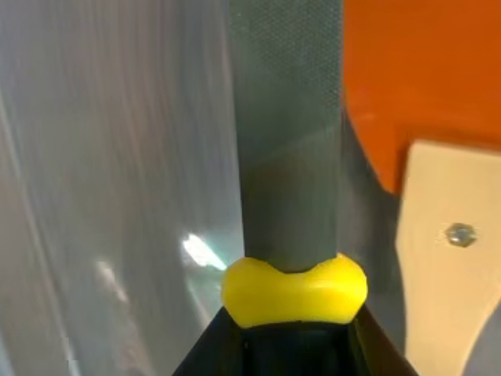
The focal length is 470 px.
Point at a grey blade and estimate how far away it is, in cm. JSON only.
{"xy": [305, 67], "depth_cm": 7.2}
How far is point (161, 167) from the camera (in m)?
0.18
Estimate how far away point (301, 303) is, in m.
0.08
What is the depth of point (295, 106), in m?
0.07
